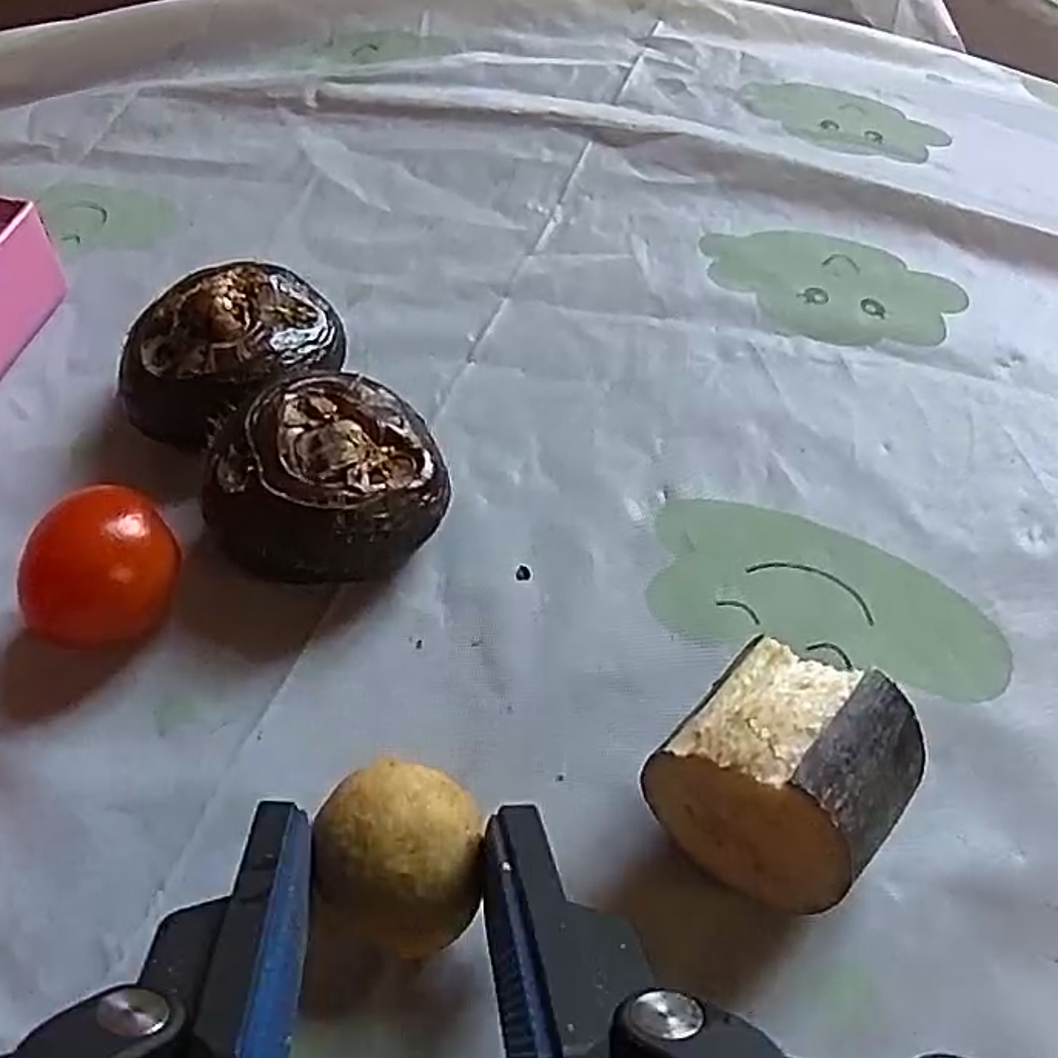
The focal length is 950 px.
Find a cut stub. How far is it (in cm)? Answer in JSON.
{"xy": [787, 776], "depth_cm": 10.6}
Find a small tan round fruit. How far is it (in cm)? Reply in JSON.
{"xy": [395, 832], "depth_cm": 11.7}
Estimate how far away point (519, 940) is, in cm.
9.3
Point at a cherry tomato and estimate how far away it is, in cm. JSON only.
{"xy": [94, 582], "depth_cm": 15.7}
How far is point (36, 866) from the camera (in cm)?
14.4
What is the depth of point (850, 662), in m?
0.147
